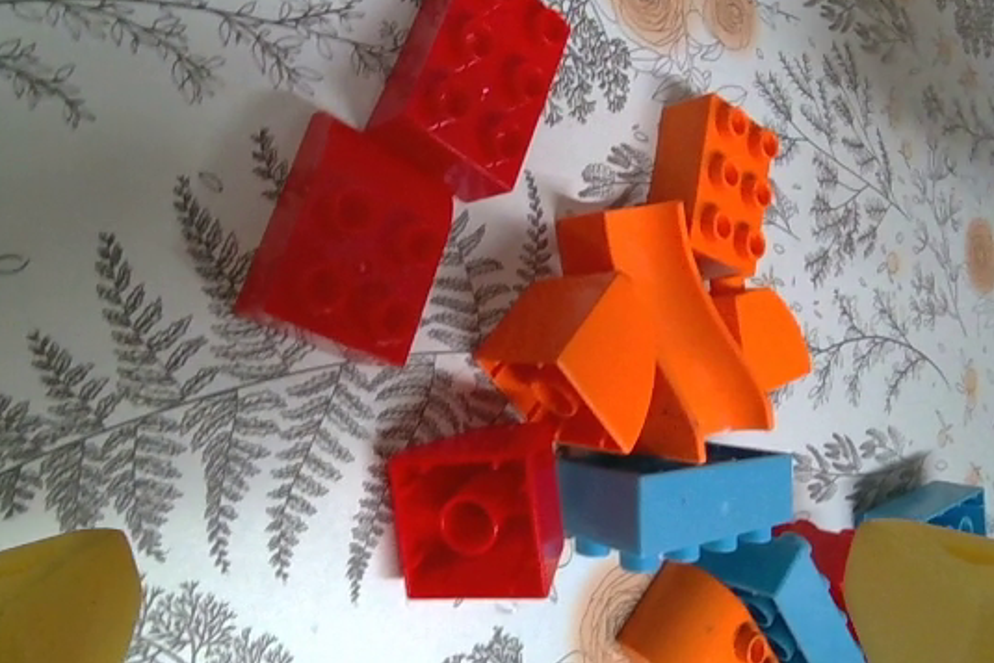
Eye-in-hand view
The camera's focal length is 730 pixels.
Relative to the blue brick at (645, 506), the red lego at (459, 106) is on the left in the image.
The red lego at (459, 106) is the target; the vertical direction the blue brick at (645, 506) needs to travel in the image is up.
